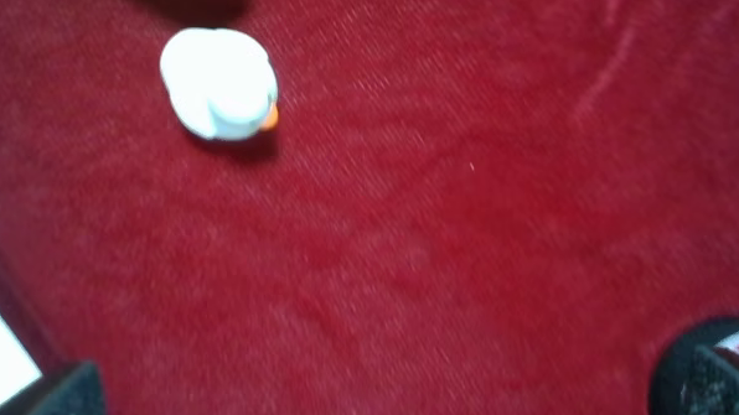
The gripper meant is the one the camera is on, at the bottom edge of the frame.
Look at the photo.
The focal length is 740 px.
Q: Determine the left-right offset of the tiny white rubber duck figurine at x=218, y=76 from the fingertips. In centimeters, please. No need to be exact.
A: Looks like 6 cm to the left.
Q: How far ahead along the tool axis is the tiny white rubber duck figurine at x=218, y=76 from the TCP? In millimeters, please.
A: Roughly 203 mm ahead of the tips.
